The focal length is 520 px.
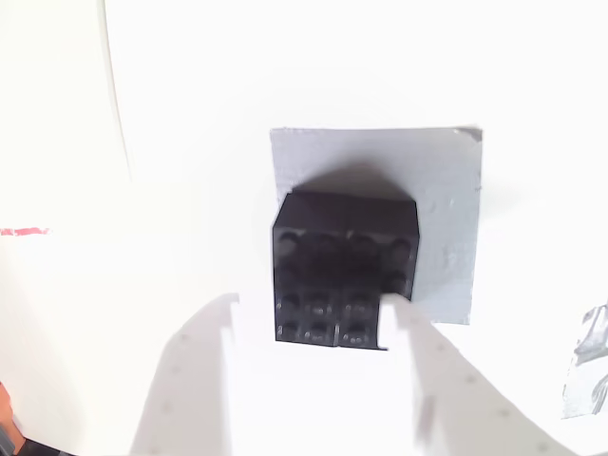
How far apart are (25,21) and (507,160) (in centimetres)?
14.9

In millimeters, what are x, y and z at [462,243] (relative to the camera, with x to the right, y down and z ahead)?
(38, 10, 135)

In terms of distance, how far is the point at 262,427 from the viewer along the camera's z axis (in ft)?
0.570

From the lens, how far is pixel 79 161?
144 mm

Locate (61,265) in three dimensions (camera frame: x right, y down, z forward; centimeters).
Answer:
(-9.2, 2.1, 16.2)

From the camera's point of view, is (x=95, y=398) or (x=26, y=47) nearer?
(x=26, y=47)

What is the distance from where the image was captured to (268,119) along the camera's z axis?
0.130m

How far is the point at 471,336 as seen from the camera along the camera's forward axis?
146 millimetres

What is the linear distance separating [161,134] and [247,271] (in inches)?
1.83

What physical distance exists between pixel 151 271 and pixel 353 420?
8.5 centimetres

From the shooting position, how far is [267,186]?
5.40 inches

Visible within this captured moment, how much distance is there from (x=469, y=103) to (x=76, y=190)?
119 millimetres

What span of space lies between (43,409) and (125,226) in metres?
0.136

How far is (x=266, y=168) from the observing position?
0.135 m

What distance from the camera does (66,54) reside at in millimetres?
131

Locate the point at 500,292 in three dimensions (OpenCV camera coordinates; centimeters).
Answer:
(5.2, 2.5, 13.9)

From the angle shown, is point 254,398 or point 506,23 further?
point 254,398

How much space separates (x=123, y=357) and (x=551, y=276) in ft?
0.490

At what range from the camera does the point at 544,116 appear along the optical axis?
117 mm

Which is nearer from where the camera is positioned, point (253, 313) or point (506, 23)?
point (506, 23)

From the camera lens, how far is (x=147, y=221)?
0.148m
